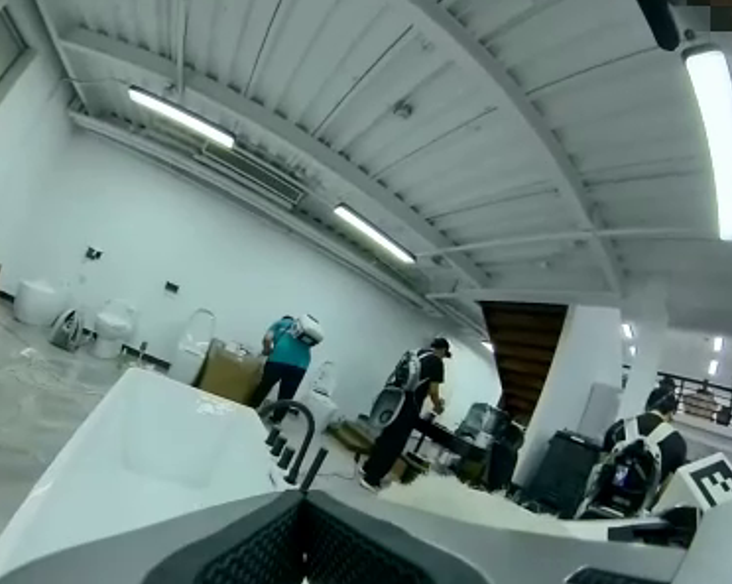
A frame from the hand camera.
> am i right that the spot at (298, 370) is further from camera than the spot at (315, 297)
Write 1 for yes and 0 for no.
0
> Is the spot at (130, 250) in excess of 1 m from the lens? Write 1 for yes and 0 for no.
1
> is the spot at (302, 286) further away than 8 m from cam
Write 1 for yes and 0 for no.
0
> The spot at (87, 174) closer than the spot at (122, 382)? Write 1 for yes and 0 for no.
0
> So how far away from us is the spot at (335, 195) in this picture in meters? Roughly is fine. Reply in plain English.
Depth: 3.6 m.
> Calculate the distance from the spot at (122, 382) to the spot at (302, 286). In meters, please. Roughly is fine. Reply in plain English.
Approximately 3.3 m.
